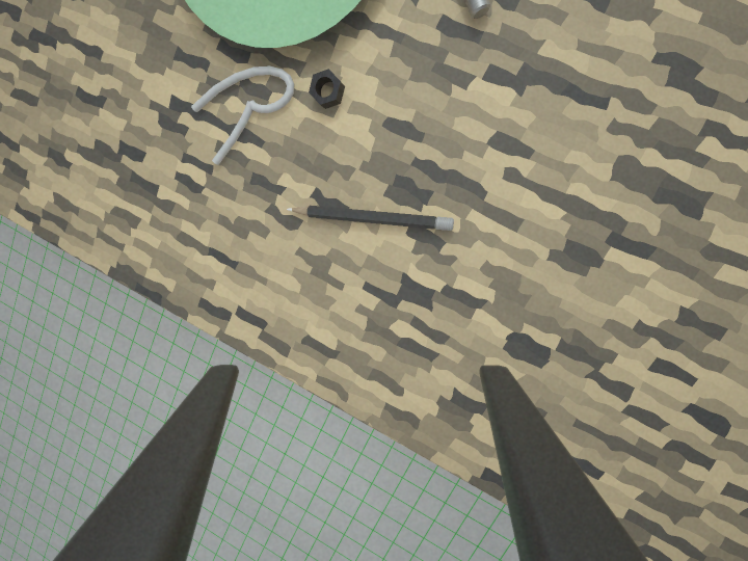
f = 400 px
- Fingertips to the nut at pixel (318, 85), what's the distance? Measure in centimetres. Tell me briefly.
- 22.2 centimeters, roughly.
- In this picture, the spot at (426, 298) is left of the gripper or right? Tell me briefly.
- Right, as far as I can tell.
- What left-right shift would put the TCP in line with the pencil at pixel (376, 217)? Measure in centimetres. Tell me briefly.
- Approximately 0.5 centimeters to the right.
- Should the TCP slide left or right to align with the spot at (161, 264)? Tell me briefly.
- Left, that's it.
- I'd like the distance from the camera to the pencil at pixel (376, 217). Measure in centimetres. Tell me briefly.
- Depth: 26.4 centimeters.
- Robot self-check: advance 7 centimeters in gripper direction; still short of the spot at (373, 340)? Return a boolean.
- true
